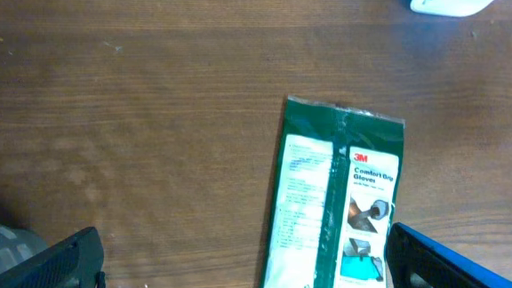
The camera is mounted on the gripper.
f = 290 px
Q1. How far in the gripper's pointing direction does the teal packet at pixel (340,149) lie beyond the fingertips? Give it in millimeters.
A1. 208 mm.

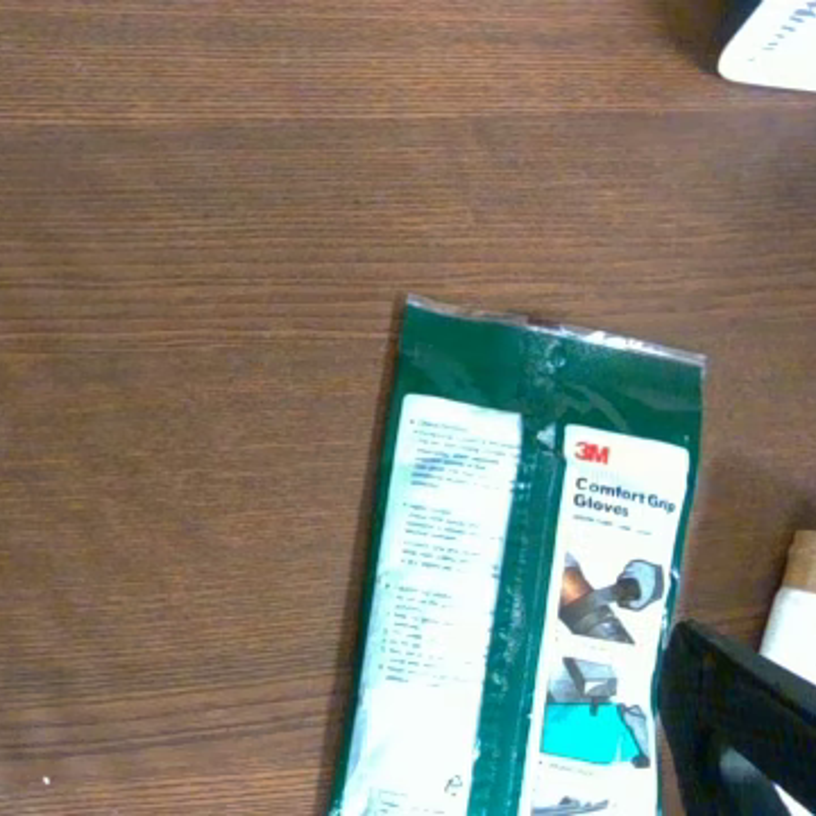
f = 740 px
Q2. How far in the gripper's pointing direction does the teal packet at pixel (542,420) lie beyond the fingertips? Give it in millimeters.
A2. 213 mm.

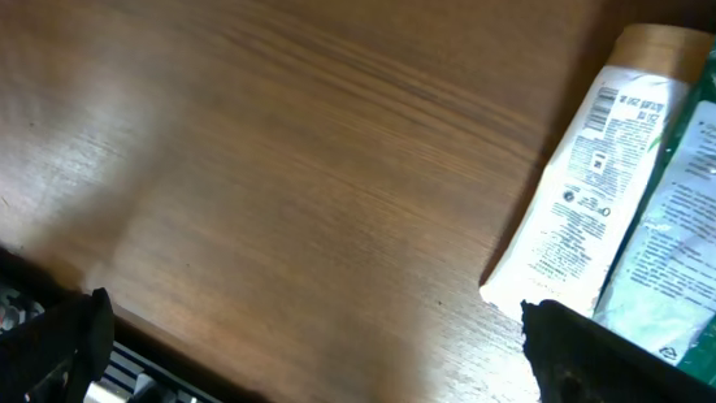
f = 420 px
Q3. How far in the gripper's pointing direction does the teal packet lie beyond the fingertips? Give it in millimeters.
A3. 112 mm.

